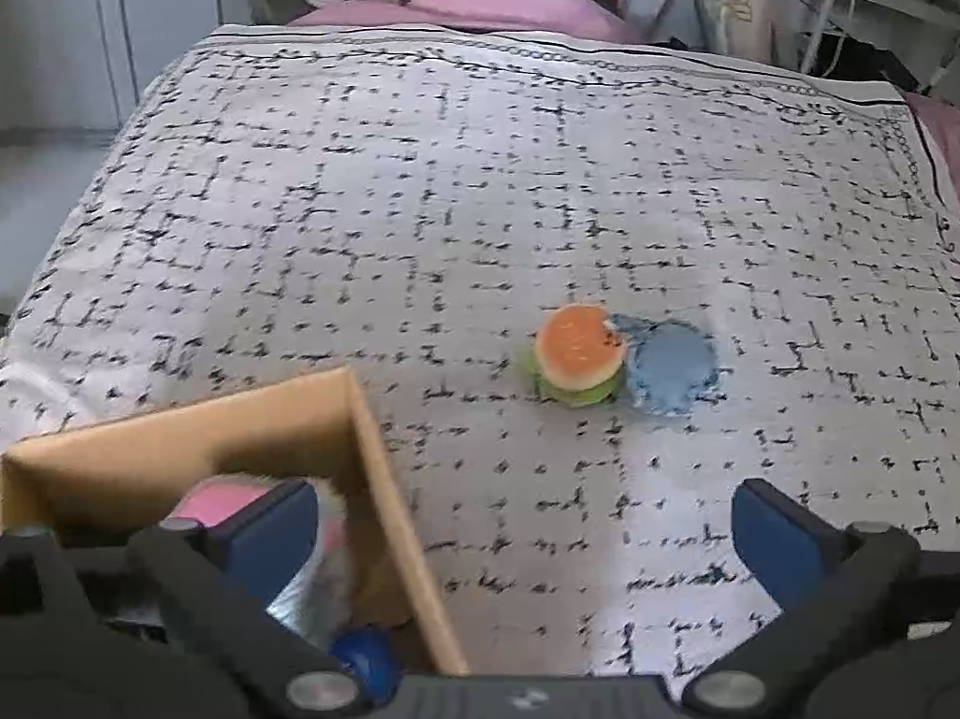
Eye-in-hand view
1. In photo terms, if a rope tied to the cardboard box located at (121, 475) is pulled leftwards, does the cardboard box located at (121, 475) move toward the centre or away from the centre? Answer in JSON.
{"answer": "away from the centre"}
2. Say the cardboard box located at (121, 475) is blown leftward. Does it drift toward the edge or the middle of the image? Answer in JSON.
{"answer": "the edge"}
